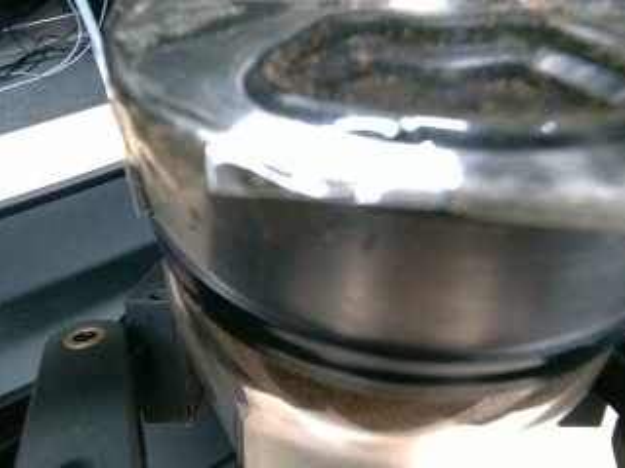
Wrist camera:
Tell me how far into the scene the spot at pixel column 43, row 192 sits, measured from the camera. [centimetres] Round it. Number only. 27
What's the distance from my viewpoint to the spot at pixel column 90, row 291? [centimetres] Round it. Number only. 22
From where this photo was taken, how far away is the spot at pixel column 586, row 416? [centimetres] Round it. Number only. 8
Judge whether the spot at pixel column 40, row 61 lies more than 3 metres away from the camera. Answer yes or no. no
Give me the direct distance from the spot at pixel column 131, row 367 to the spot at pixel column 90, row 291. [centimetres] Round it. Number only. 17
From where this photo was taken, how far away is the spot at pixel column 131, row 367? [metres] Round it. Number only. 0.07
